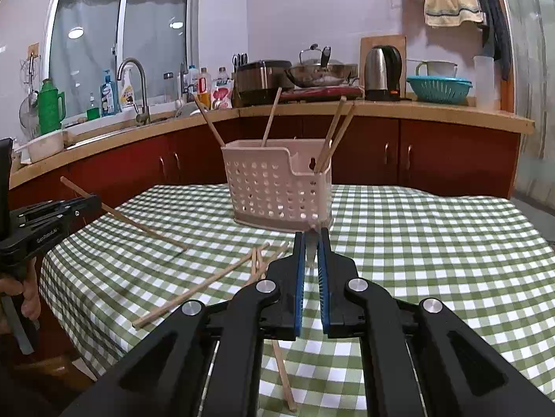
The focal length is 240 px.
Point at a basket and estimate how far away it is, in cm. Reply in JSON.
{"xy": [276, 192], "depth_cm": 38.5}
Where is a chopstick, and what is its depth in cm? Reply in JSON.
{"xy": [265, 137], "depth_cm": 42.6}
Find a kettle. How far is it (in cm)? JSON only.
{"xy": [383, 62], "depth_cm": 82.0}
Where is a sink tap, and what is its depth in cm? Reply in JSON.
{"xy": [141, 117], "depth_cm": 101.9}
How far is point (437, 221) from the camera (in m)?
0.395
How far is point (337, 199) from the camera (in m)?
0.522
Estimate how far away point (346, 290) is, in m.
0.074
